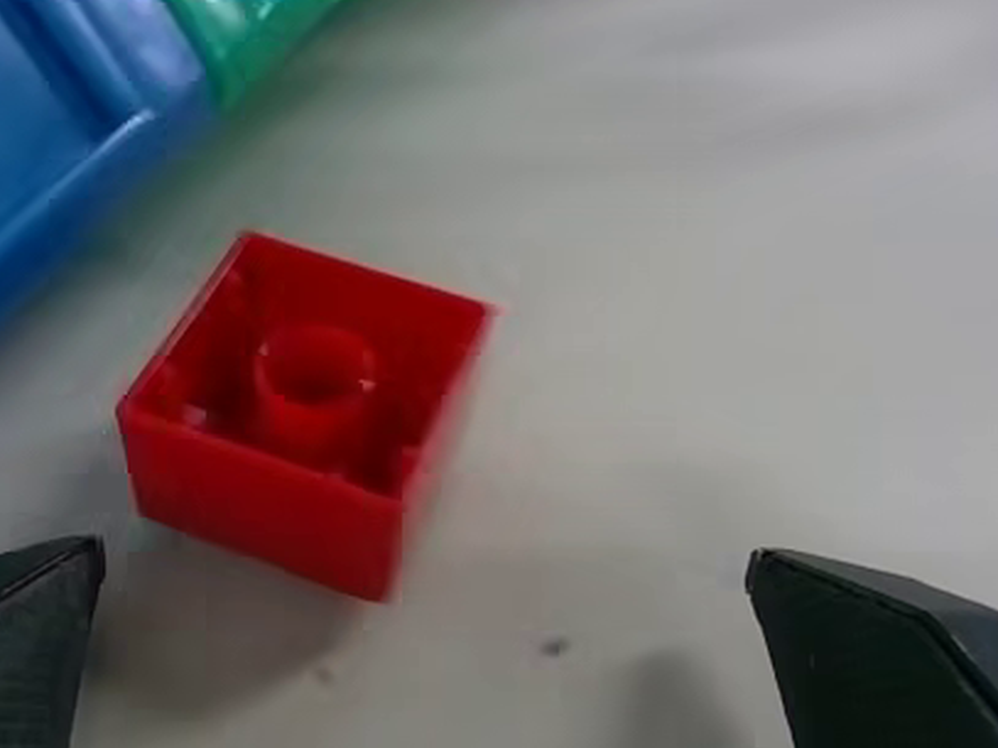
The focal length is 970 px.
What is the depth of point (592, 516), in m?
0.123
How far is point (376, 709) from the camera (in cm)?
11.0
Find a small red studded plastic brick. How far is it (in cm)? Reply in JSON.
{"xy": [283, 420], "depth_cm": 10.7}
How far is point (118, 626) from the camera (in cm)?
11.4
